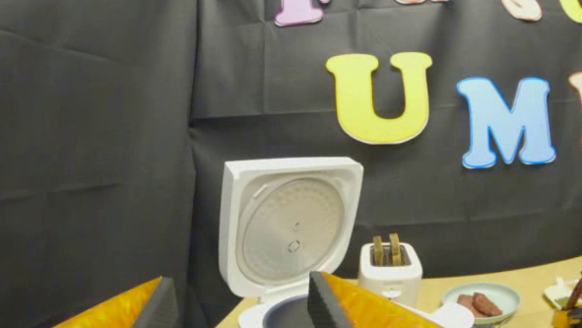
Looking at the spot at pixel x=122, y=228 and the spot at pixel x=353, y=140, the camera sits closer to the spot at pixel x=122, y=228.
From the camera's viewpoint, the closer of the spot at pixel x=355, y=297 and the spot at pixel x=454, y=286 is the spot at pixel x=355, y=297.
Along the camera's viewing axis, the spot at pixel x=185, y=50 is 1.146 m out.
